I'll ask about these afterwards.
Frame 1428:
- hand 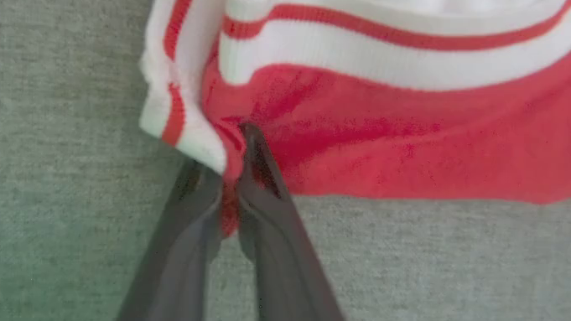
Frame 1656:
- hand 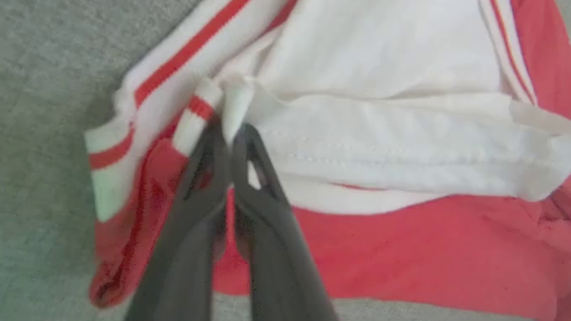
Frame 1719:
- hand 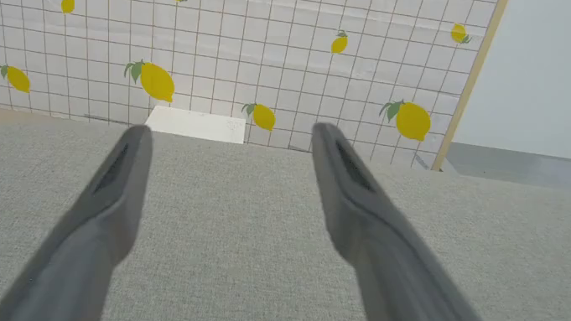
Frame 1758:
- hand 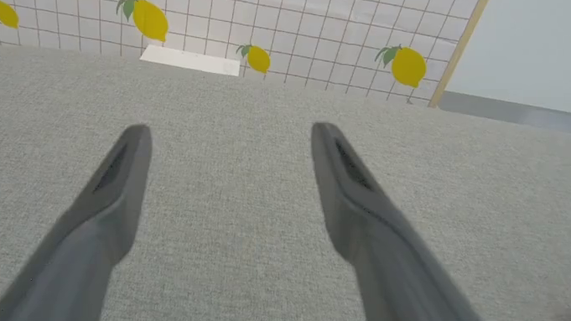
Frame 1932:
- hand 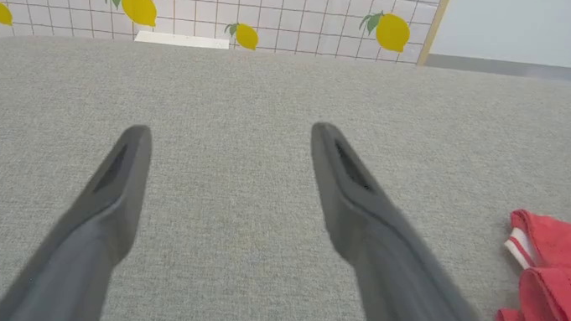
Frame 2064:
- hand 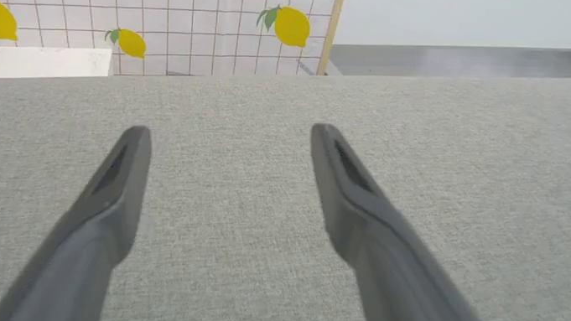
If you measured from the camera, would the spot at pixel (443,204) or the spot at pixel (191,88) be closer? The spot at pixel (443,204)
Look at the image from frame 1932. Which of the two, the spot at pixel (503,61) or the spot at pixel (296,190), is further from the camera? The spot at pixel (503,61)
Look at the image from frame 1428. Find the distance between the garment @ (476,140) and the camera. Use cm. 11.3 centimeters
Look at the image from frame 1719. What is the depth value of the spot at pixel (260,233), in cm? 32.6 centimeters
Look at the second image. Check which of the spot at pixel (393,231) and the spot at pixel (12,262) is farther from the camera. The spot at pixel (393,231)
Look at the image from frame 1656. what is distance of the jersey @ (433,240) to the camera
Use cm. 20.5 centimeters
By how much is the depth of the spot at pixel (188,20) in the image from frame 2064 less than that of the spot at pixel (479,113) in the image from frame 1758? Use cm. 46.9 centimeters
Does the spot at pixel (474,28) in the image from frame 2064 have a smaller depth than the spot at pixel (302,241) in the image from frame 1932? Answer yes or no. No
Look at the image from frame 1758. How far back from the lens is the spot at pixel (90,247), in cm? 7.3 centimeters
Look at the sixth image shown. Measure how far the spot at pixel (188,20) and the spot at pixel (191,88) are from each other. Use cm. 52.2 centimeters
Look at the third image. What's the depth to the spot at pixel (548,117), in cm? 120.6 centimeters
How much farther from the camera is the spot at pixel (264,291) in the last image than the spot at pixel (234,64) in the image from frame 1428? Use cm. 10.5 centimeters
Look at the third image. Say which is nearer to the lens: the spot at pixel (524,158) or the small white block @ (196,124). The small white block @ (196,124)
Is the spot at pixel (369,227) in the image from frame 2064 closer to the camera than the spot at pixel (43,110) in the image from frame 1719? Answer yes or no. Yes
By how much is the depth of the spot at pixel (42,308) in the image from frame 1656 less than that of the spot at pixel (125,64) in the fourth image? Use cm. 28.9 centimeters
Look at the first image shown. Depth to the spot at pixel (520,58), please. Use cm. 10.8 centimeters
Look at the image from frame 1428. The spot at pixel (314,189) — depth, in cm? 10.2 centimeters
